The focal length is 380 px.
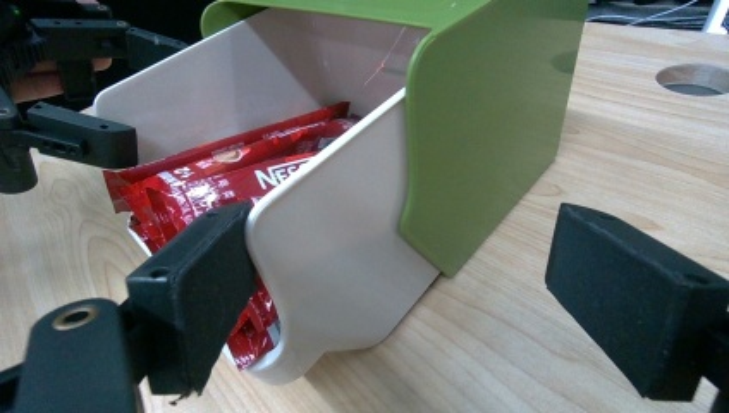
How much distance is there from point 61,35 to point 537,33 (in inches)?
9.87

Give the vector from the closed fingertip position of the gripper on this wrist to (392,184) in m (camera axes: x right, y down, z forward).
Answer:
(0.001, -0.013, 0.011)

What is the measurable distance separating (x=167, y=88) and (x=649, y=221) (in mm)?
261

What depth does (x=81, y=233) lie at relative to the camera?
288 millimetres

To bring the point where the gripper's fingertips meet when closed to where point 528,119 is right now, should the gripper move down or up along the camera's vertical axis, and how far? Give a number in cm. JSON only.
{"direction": "up", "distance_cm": 4.9}

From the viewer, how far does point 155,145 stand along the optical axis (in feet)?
0.623

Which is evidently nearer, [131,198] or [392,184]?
[392,184]

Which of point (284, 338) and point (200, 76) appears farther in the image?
point (200, 76)

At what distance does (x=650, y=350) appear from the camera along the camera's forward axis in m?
0.066

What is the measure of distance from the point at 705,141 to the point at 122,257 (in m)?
0.392

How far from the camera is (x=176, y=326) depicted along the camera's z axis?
2.41 inches

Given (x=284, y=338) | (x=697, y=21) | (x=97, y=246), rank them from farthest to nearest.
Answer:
(x=697, y=21)
(x=97, y=246)
(x=284, y=338)

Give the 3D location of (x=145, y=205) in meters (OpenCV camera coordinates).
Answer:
(-0.100, 0.000, 0.170)

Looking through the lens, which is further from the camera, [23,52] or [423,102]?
[23,52]

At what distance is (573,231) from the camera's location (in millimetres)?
88

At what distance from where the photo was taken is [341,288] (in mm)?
120

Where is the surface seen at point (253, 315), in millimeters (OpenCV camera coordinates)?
(-38, 38, 128)

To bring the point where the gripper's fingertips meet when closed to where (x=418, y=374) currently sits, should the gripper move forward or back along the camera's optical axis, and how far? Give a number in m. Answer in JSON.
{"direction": "forward", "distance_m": 0.054}

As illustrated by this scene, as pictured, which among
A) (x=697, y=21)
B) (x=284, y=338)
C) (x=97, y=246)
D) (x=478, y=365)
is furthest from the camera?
(x=697, y=21)

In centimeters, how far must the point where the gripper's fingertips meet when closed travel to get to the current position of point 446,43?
5.8

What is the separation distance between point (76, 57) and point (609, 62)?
400 mm

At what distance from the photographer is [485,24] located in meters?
0.124

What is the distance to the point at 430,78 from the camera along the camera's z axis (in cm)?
11.4

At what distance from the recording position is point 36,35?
0.205 m

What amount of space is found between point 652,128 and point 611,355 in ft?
0.800

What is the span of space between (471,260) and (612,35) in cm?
30.6

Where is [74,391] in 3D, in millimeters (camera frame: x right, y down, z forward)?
(-35, 23, 45)
